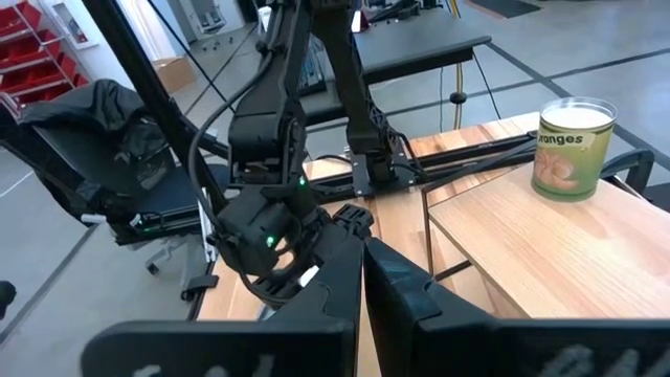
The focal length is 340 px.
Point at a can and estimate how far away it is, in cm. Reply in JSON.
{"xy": [578, 118], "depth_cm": 35.1}
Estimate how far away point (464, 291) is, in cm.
49.8
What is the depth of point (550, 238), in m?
0.358
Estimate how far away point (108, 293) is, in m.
1.855
